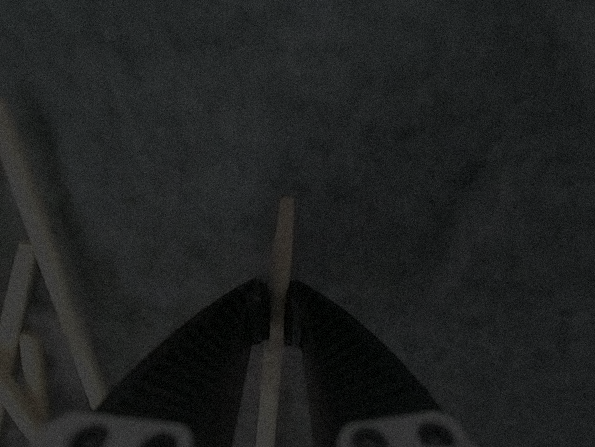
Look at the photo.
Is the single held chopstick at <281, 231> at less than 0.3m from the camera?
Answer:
yes
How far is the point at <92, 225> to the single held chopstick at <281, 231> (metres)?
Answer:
It comes to 0.058m.
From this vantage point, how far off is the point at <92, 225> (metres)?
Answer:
I'd estimate 0.129m.
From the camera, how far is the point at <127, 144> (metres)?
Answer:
Its depth is about 0.122m.
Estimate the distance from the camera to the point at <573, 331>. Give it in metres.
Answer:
Maybe 0.127m.
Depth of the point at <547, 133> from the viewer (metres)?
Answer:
The depth is 0.113m.
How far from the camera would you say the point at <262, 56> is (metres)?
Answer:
It's 0.113m away.
